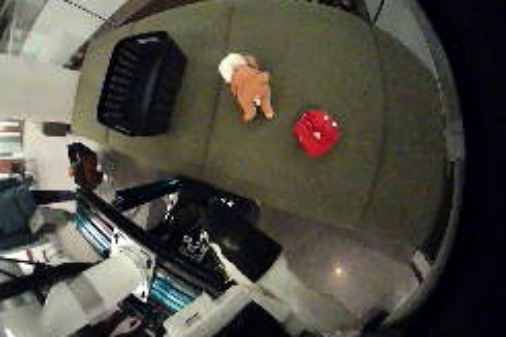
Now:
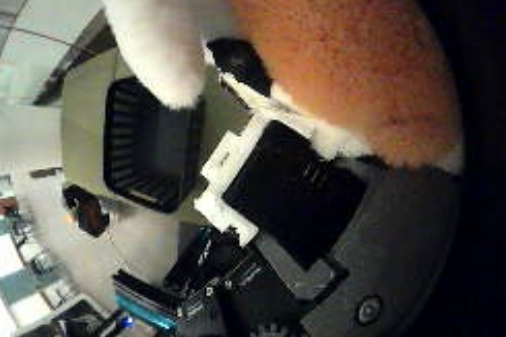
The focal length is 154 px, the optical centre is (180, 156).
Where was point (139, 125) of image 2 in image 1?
[136, 79]
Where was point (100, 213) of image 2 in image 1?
[95, 169]
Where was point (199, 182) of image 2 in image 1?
[171, 127]
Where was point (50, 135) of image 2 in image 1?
[67, 93]
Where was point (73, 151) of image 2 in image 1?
[82, 104]
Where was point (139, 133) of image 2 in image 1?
[134, 85]
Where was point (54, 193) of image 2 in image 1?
[61, 154]
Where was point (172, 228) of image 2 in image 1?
hidden
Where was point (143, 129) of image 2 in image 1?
[138, 82]
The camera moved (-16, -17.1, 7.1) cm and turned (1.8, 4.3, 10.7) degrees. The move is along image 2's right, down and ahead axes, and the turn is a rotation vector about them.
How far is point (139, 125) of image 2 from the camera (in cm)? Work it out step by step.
Same point in image 1: (136, 79)
Lens distortion: too large to triangulate
Depth: about 58.3 cm
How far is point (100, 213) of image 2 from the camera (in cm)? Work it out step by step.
Same point in image 1: (95, 169)
Lens distortion: too large to triangulate
Depth: about 115.6 cm
